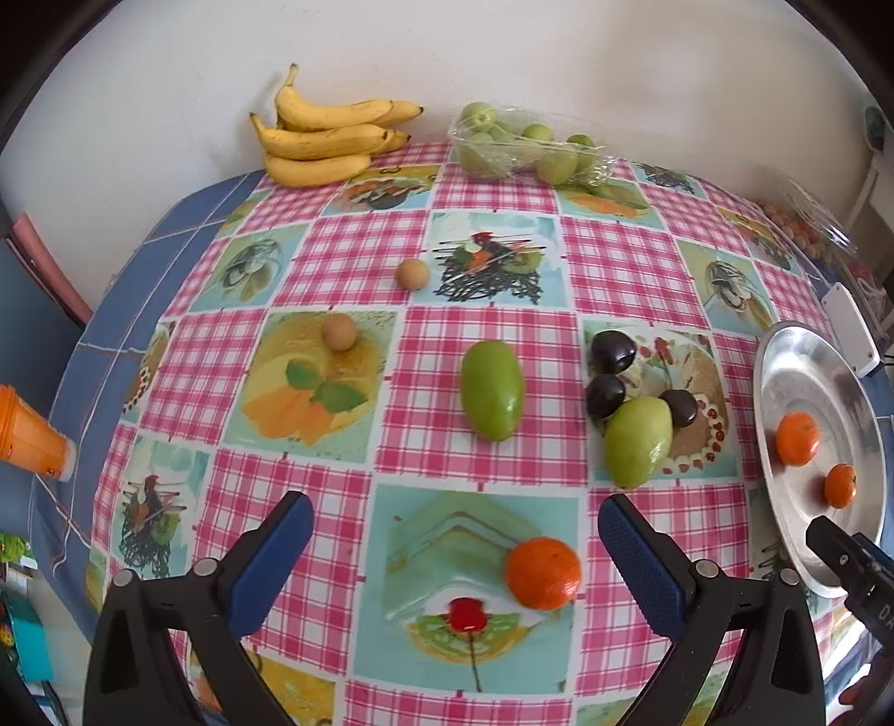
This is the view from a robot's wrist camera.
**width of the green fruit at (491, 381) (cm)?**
I'd put it at 3 centimetres.

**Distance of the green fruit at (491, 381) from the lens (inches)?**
Roughly 7 inches.

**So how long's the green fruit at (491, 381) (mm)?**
close to 55 millimetres

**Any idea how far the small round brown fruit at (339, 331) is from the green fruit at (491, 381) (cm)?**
Best guess: 11 centimetres.

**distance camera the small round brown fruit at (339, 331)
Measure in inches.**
Somewhere near 9 inches.

